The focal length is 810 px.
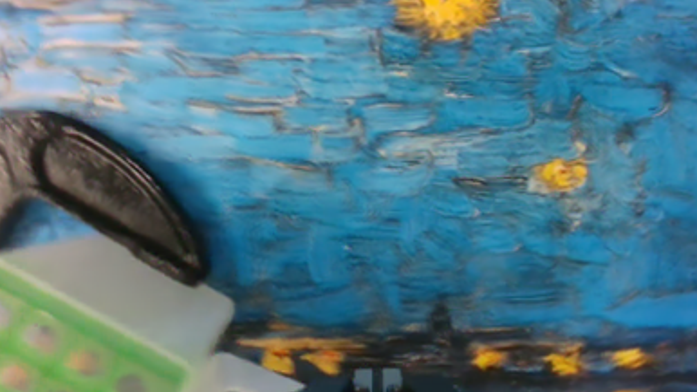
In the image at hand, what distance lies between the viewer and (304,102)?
412 millimetres

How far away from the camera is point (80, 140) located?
0.402 meters

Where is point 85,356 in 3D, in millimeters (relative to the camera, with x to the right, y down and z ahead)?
(-89, 55, 288)

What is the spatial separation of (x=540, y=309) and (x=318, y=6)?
19.2 centimetres

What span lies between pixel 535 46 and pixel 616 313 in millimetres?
144

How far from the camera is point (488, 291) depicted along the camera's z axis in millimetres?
417

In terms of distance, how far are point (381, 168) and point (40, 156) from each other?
16.6cm

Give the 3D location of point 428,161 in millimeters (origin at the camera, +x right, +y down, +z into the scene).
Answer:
(41, -17, 413)

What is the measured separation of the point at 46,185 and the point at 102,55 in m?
0.069

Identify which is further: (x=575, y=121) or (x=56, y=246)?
(x=575, y=121)

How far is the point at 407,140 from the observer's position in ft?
1.353

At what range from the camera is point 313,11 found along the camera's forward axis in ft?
1.338

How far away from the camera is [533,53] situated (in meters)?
0.408

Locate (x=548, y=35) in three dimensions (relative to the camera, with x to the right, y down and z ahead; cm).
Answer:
(10.1, -8.2, 40.7)

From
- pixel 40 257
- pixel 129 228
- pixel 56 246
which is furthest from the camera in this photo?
pixel 129 228

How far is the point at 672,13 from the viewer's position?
0.405 m

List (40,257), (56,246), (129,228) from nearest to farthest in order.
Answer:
(40,257) → (56,246) → (129,228)

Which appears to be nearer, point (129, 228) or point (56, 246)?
point (56, 246)

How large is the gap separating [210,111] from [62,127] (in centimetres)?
7.0

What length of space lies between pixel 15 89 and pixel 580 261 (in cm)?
29.6

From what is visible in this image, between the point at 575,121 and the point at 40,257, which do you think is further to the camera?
the point at 575,121

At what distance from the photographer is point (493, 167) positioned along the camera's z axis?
1.354ft

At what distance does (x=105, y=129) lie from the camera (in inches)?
16.27
